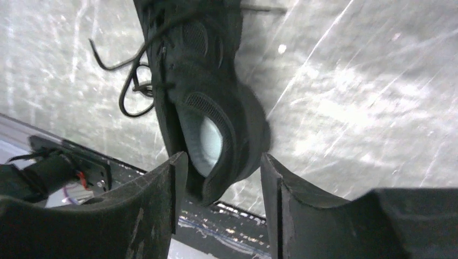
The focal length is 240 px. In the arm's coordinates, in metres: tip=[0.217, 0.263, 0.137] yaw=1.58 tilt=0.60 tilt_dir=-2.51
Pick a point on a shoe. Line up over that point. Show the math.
Shoe: at (214, 124)
Spot straight below the gripper: (272, 103)
Offset right in the picture: about -0.027 m
Offset up in the picture: about 0.003 m
Picture right, in the arm's axes = (cos(yaw), sin(yaw)) = (cos(1.58), sin(1.58)) = (-0.009, 1.000)
Picture up, in the arm's axes = (-sin(yaw), cos(yaw)) = (-1.000, -0.009)
Move = offset right * picture right + offset up * picture up = -0.027 * (-0.009, 1.000) + 0.003 * (-1.000, -0.009) = (-0.003, -0.027) m
Goal = tip + move = (0.217, 0.263) + (-0.003, -0.027) = (0.214, 0.236) m
Distance to move = sqrt((-0.003)^2 + (-0.027)^2) = 0.027 m
Lined up already (within 0.02 m)? 0.027 >= 0.02, so no
